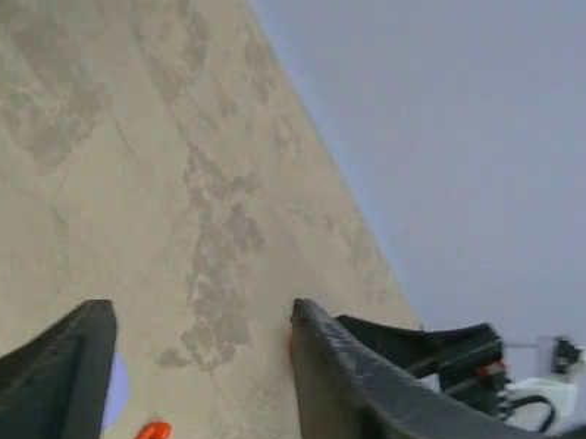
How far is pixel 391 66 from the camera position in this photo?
600 millimetres

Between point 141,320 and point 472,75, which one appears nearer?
point 141,320

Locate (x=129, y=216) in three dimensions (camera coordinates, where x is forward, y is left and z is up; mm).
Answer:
(370, 108, 2)

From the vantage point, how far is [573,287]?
0.811 m

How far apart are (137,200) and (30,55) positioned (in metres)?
0.115

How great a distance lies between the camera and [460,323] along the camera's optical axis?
93.3 cm

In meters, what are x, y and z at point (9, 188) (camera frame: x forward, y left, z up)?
(0.290, 0.152, 0.016)

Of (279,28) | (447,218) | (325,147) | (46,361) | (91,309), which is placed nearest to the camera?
(46,361)

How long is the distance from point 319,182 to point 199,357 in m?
0.284

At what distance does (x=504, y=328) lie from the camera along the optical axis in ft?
3.008

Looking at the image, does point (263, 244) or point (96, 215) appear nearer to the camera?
point (96, 215)

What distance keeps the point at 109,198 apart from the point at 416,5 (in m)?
0.353

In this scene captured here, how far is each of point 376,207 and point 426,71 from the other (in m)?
0.214

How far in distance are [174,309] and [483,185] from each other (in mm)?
445

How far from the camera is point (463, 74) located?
23.32 inches

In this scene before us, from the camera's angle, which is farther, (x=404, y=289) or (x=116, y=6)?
(x=404, y=289)

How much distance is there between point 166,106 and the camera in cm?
41.6

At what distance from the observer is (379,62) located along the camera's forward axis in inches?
23.61

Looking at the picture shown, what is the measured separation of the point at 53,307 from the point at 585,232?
64.3 centimetres

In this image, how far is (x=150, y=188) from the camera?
391 millimetres

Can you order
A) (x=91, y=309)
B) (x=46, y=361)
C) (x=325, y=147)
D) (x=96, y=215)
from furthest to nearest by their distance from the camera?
1. (x=325, y=147)
2. (x=96, y=215)
3. (x=91, y=309)
4. (x=46, y=361)

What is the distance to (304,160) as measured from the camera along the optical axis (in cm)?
61.6

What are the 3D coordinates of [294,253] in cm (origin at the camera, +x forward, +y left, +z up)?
(57.2, 0.0, -3.3)
